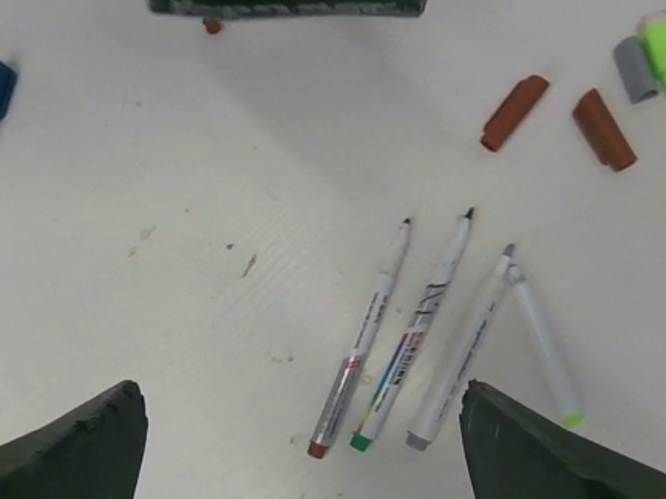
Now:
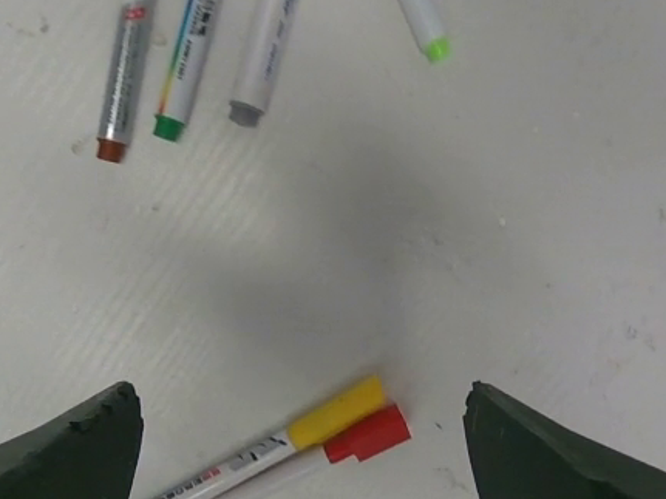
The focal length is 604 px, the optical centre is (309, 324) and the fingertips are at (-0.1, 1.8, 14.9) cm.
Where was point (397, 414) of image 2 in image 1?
out of view
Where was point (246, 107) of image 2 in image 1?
[419, 438]
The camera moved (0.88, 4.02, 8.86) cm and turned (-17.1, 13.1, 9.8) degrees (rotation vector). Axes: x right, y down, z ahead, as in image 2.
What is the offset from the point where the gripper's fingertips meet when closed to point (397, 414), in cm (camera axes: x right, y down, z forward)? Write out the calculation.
Same point in image 1: out of view, so can't triangulate
Depth ≈ 23.4 cm
Right of the camera = (x − centre x) × depth / focal length = (397 − 309) × 23.4 / 604 = 3.4 cm
Down from the camera = (y − centre y) × depth / focal length = (414 − 324) × 23.4 / 604 = 3.5 cm
From the fingertips = (right, down, depth) − fingertips = (3.4, 3.5, 23.4) − (-0.1, 1.8, 14.9) = (3.5, 1.7, 8.5) cm
Would closing now pinch that exact spot? no
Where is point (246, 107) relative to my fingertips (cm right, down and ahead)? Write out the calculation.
Same point in image 1: (419, 438)
Lens distortion: small
With the camera's turn undone = (419, 438) rotated by (17.1, -13.1, -9.8) degrees = (281, 248)
Parallax in y = 248 − 107 = 141 px
Pixels from centre = 248 − 324 = -76 px
Depth = (focal length × move down − pixels from centre × move ahead) / parallax = (604 × 4.02 − (-76) × 8.86) / 141 = (2428.08 − (-673.36)) / 141 = 3101.44 / 141 = 22.0 cm
Right of the camera = (x − centre x) × depth / focal length = (246 − 309) × 22.0 / 604 = -2.3 cm
Down from the camera = (y − centre y) × depth / focal length = (107 − 324) × 22.0 / 604 = -7.9 cm
From the fingertips = (right, down, depth) − fingertips = (-2.3, -7.9, 22.0) − (-0.1, 1.8, 14.9) = (-2.2, -9.7, 7.1) cm
Would closing now pinch that exact spot? no
